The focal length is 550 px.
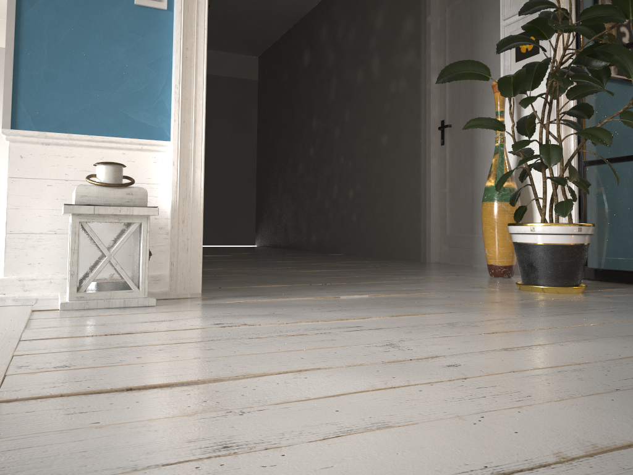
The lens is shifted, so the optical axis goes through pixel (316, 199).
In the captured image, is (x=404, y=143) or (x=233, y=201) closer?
(x=404, y=143)

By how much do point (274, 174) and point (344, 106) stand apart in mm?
2248

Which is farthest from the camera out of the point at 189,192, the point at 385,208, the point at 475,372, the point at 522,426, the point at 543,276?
the point at 385,208

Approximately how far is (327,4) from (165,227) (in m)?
4.92

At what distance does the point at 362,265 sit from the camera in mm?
4004

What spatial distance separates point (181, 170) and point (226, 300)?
0.55m

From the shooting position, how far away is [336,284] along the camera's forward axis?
2.56 metres

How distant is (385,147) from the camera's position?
16.8 feet

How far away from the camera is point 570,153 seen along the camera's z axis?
304 cm

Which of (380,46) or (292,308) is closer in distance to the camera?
(292,308)

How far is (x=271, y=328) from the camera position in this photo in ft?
4.63

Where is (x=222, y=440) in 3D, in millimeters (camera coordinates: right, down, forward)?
(-114, 289, 659)

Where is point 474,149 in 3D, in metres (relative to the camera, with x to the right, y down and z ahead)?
(1.21, -0.39, 4.18)

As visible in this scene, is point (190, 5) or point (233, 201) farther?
point (233, 201)

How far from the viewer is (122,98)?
2.10m

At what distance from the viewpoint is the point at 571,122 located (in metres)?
2.47

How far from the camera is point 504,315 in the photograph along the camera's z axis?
1.68 m

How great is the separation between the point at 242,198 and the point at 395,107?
4.08 m

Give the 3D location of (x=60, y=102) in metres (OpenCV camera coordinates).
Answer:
(-0.94, -0.36, 2.01)

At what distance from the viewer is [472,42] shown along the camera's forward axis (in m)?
4.23

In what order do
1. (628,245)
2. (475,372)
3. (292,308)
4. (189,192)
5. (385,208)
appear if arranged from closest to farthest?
(475,372) → (292,308) → (189,192) → (628,245) → (385,208)

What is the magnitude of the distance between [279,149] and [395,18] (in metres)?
3.10

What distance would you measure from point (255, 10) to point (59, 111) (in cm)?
527
